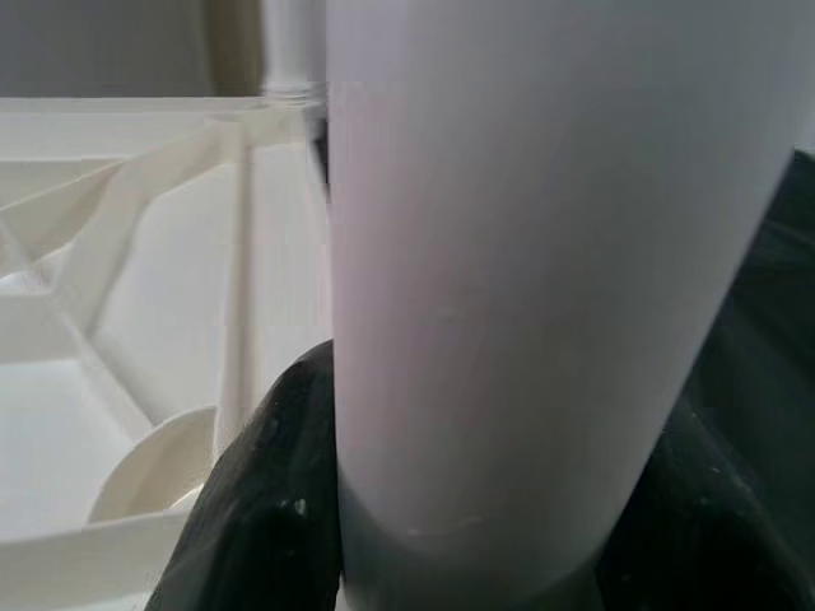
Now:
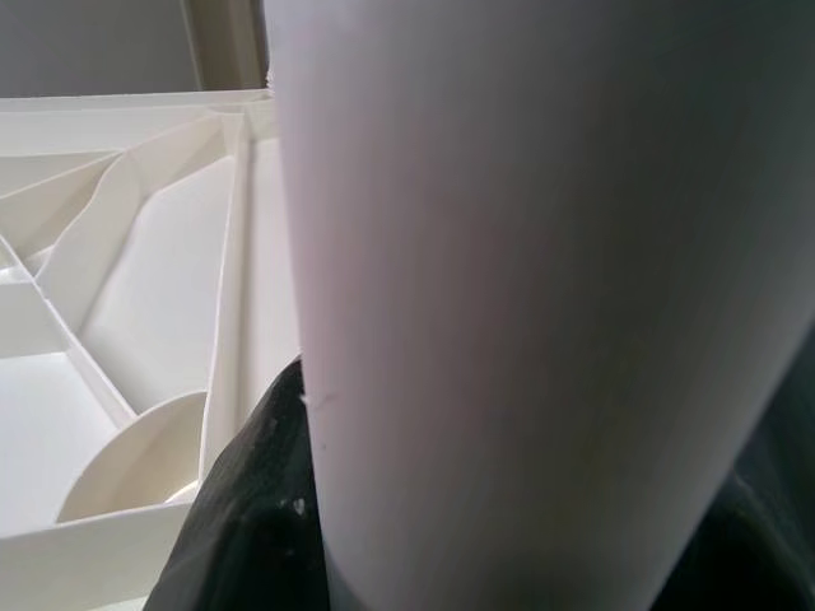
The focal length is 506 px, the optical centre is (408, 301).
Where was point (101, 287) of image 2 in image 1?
[107, 295]
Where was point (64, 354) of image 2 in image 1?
[75, 361]
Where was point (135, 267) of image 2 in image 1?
[140, 276]
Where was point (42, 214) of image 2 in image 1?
[48, 221]
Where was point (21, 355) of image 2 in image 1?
[34, 362]
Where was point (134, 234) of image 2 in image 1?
[137, 242]
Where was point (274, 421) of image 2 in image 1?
on the gripper
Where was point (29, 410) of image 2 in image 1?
[45, 415]
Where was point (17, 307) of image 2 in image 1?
[30, 316]
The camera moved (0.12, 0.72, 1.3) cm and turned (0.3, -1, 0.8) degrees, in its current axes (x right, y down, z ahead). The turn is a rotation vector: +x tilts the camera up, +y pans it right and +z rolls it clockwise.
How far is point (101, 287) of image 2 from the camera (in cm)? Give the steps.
Same point in image 1: (107, 295)
Lens distortion: small
Without the rotation = (107, 295) rotated by (-0.3, 1, -0.8) degrees = (119, 302)
Disparity in x = 119 - 101 = 18 px
Pixels from centre = 119 - 408 = -289 px
Depth = (focal length × move right - pixels from centre × move ahead) / disparity = (506 × 0.12 - (-289) × 1.3) / 18 = (60.72 - (-375.7)) / 18 = 436.42 / 18 = 24.2 cm
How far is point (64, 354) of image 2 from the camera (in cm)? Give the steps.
Same point in image 1: (75, 361)
Lens distortion: small
Without the rotation = (75, 361) rotated by (-0.3, 1, -0.8) degrees = (88, 368)
Disparity in x = 88 - 64 = 24 px
Pixels from centre = 88 - 408 = -320 px
Depth = (focal length × move right - pixels from centre × move ahead) / disparity = (506 × 0.12 - (-320) × 1.3) / 24 = (60.72 - (-416)) / 24 = 476.72 / 24 = 19.9 cm
